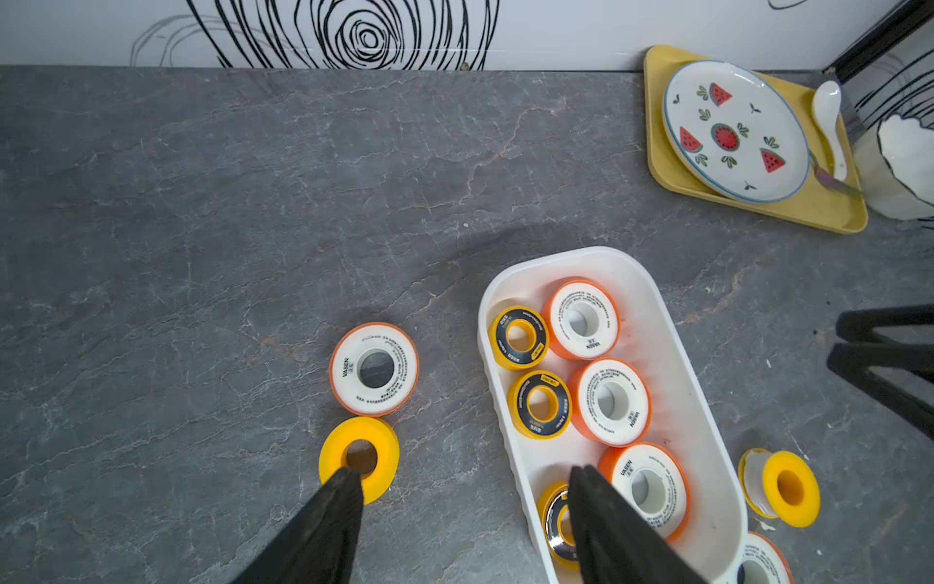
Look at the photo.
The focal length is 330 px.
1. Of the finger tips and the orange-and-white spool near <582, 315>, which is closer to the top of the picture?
The orange-and-white spool near <582, 315> is closer to the top edge than the finger tips.
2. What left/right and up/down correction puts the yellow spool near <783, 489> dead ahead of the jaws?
Slide 30 centimetres to the right and 20 centimetres down.
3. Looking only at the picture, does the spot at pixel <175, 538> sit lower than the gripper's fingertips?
Yes.
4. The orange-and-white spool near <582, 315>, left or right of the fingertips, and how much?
11 centimetres to the right, approximately.
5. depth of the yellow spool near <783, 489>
Close to 30 centimetres.
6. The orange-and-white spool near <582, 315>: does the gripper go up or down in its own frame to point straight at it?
To aim directly at the orange-and-white spool near <582, 315>, the end effector must shift, in its own frame, down.
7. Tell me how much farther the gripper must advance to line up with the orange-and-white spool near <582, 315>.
21 centimetres or so.
